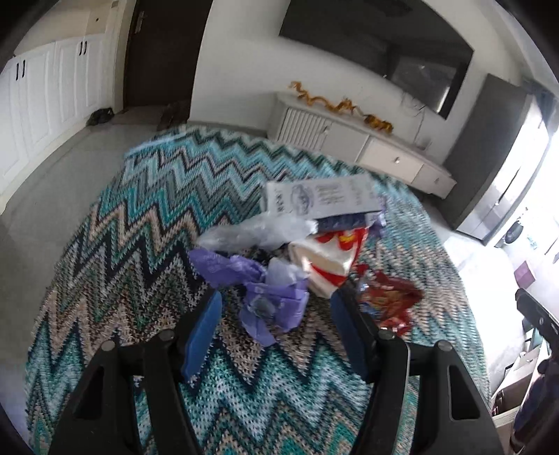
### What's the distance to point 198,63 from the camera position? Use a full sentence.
The picture puts point 198,63 at a depth of 103.9 cm.

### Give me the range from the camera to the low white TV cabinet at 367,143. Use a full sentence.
The estimated depth of the low white TV cabinet at 367,143 from the camera is 128.2 cm.

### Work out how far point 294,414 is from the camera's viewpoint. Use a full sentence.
From the viewpoint of this photo, point 294,414 is 12.2 cm away.

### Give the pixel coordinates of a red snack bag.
391,298

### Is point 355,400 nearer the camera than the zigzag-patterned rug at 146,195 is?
yes

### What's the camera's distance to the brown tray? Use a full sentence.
The camera can't see the brown tray from here.

